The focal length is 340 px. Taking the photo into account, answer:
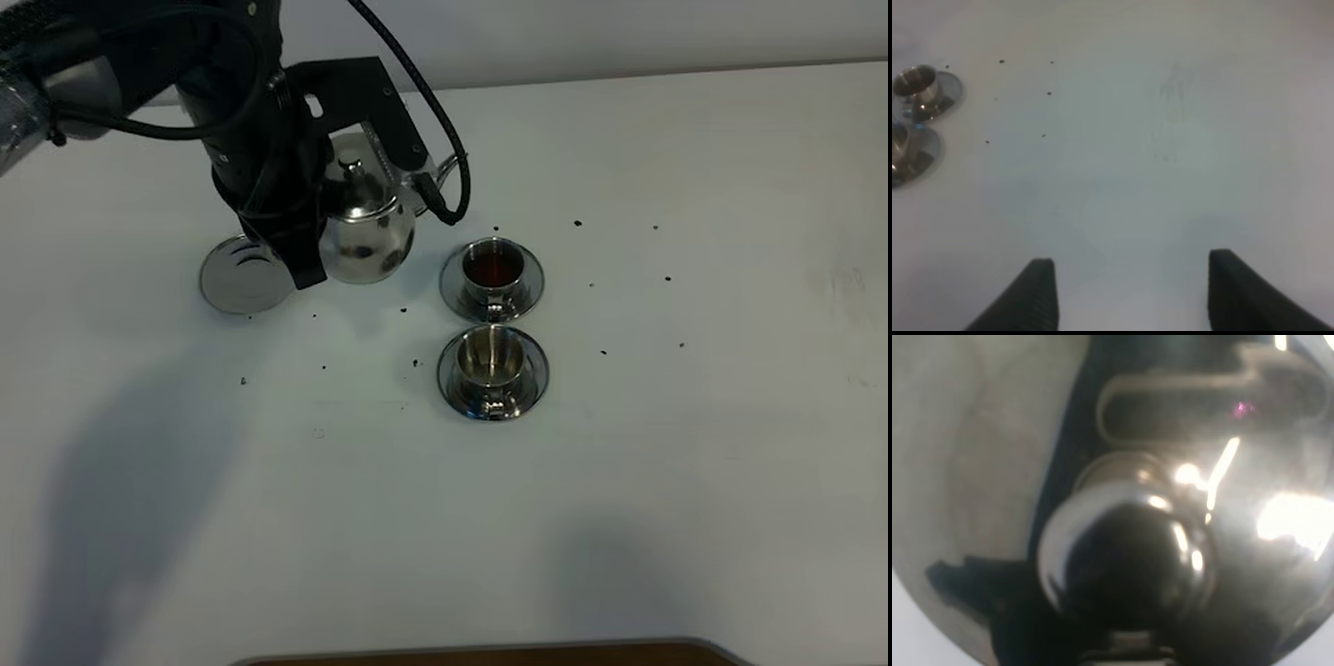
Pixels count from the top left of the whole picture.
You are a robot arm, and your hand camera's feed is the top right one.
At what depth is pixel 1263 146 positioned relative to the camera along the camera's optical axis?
345mm

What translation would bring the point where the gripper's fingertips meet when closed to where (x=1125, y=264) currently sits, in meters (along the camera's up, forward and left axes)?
(-0.050, 0.162, -0.005)

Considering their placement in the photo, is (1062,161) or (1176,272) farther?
(1062,161)

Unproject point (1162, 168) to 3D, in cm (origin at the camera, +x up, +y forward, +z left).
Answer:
(-1.4, 33.7, -4.8)

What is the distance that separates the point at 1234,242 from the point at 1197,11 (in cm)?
35.3

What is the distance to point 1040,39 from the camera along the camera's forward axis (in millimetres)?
477

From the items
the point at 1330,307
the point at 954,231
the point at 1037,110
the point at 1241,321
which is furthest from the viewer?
the point at 1037,110

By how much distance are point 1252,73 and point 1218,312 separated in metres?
0.361

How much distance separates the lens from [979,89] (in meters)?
0.422

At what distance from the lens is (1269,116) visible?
1.203 feet

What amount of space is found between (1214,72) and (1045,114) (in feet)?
0.680

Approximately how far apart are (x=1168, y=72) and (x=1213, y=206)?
186 millimetres

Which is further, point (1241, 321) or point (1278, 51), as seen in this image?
point (1278, 51)

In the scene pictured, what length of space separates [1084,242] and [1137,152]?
0.357ft

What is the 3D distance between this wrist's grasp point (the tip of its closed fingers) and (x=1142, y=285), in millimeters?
164

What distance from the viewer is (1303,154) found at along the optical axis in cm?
33.6

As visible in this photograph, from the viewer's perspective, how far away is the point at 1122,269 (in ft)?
0.903

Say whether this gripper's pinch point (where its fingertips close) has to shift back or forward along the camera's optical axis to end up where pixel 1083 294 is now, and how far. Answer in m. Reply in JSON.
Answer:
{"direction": "forward", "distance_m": 0.147}

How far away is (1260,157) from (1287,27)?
0.762 ft

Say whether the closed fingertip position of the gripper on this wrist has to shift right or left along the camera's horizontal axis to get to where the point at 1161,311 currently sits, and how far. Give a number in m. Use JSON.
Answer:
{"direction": "right", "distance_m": 0.030}

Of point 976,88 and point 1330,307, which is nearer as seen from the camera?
point 1330,307

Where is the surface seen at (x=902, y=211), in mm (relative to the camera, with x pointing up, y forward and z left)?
(-53, 320, 193)

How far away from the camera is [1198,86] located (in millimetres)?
402

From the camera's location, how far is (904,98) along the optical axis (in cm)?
38.5

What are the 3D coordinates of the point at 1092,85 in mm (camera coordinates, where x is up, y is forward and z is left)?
(83, 416, 25)

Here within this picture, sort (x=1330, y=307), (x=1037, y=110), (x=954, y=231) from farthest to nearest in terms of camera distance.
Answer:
1. (x=1037, y=110)
2. (x=954, y=231)
3. (x=1330, y=307)

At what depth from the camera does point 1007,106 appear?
402mm
